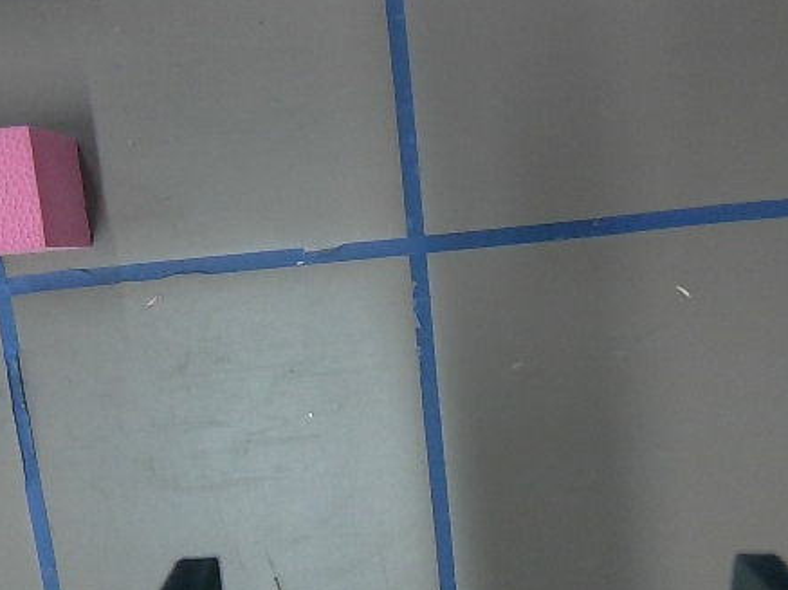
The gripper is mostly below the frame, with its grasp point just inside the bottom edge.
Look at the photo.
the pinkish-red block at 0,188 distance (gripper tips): 35.2 cm
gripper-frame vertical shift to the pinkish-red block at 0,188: up 7.1 cm
